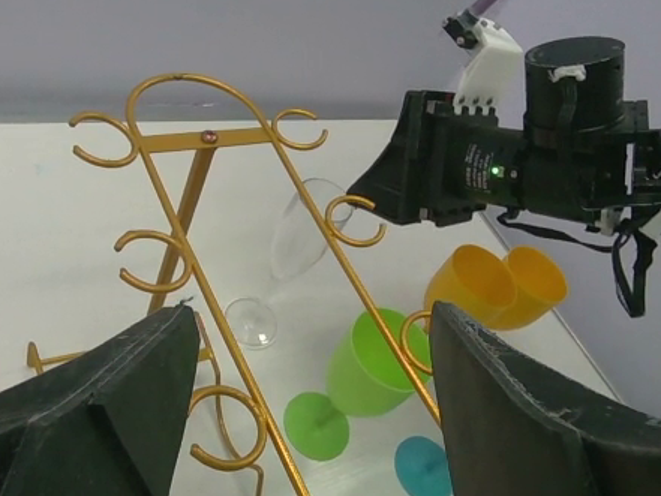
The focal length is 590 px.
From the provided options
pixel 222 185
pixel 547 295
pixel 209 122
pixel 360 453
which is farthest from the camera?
pixel 209 122

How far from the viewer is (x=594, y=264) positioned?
92.7 centimetres

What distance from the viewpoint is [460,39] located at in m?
0.41

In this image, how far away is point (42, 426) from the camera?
0.232ft

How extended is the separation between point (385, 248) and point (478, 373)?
0.74m

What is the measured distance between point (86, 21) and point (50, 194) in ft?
0.68

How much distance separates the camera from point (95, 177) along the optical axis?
2.297 ft

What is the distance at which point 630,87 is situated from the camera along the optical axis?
0.86 m

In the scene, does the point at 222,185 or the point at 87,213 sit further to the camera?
the point at 222,185

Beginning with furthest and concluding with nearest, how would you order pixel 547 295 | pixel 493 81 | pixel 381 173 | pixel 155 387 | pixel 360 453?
pixel 547 295 > pixel 360 453 > pixel 381 173 > pixel 493 81 > pixel 155 387

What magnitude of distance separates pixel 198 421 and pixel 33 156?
370mm

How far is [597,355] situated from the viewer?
3.074ft

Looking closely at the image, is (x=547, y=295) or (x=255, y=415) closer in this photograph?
(x=255, y=415)

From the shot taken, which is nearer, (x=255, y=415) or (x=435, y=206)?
(x=255, y=415)

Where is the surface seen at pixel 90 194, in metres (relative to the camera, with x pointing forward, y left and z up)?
(0.682, 0.280, 0.063)

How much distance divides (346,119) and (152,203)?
0.47 m

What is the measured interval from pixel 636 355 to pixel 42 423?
0.97m

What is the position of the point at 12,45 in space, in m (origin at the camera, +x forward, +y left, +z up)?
(0.663, 0.363, 0.231)

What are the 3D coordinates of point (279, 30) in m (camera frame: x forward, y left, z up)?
(0.825, 0.072, 0.307)

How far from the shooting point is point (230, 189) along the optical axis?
2.571 feet

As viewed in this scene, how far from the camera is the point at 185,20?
2.423 feet

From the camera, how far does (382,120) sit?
1.06 m

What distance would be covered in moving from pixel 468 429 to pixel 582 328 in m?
0.94
